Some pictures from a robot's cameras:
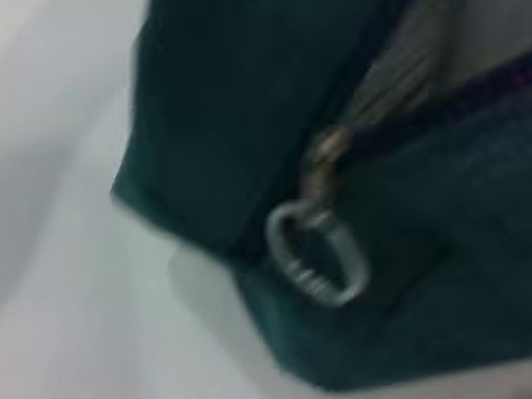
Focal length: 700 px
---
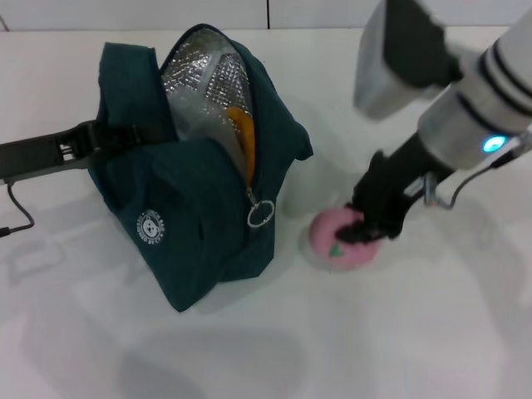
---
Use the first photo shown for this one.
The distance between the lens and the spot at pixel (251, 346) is 0.299 m.
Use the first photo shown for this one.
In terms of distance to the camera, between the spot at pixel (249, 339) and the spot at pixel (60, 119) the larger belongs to the spot at pixel (60, 119).
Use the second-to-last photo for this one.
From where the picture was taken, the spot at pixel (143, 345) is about 0.302 m away.
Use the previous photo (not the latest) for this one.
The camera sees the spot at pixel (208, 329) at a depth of 0.304 m.
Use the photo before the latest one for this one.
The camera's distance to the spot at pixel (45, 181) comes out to 0.340 m.
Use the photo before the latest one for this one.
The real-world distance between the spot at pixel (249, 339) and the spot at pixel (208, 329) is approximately 0.018 m.
